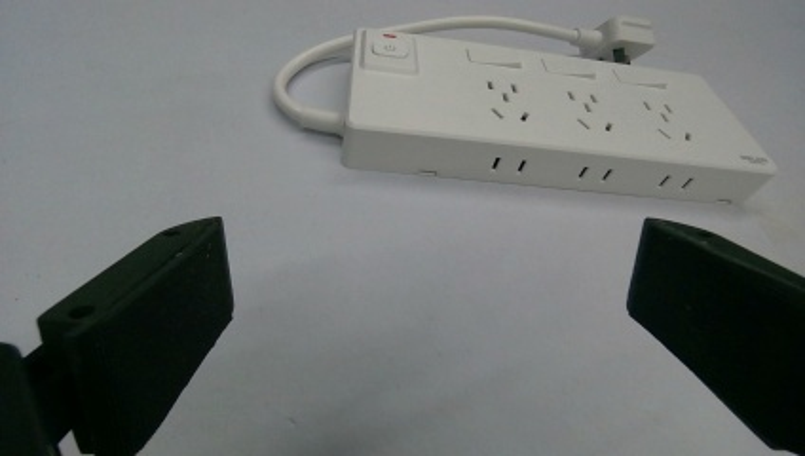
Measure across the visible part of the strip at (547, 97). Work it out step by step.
Real size ≈ 24.7 cm
Edge pixels: (280, 72), (734, 116)
Apparent size = sqrt((734 - 280)^2 + (116 - 72)^2) = 456 px
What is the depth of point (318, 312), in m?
0.15
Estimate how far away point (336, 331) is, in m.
0.14
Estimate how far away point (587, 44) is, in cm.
26.2
